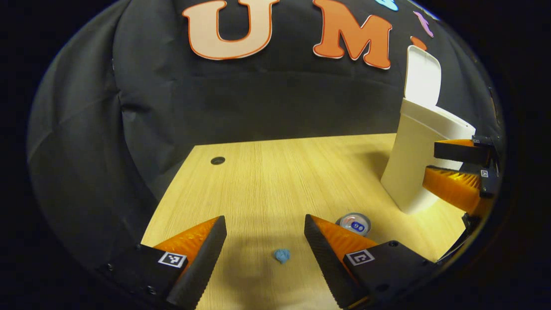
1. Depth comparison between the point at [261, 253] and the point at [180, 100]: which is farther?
The point at [180, 100] is the more distant one.
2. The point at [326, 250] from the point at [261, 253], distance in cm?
Just about 20.8 cm.
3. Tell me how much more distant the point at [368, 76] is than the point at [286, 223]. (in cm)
Depth difference is 17.1 cm.
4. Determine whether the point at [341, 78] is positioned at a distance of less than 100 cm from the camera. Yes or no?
yes
